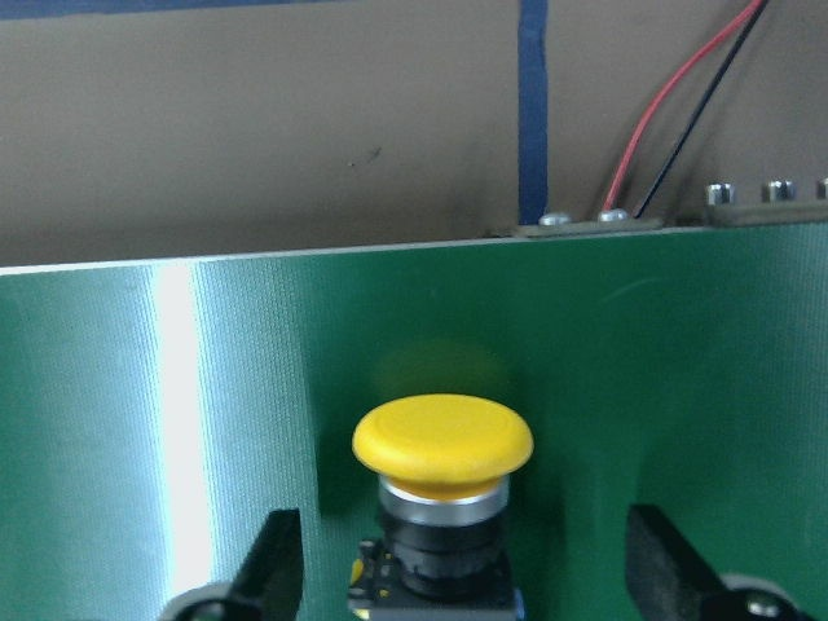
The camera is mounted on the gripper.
length of the yellow button at column 444, row 446 (cm) ... 4
the yellow button at column 444, row 446 range from camera (cm) ... 13
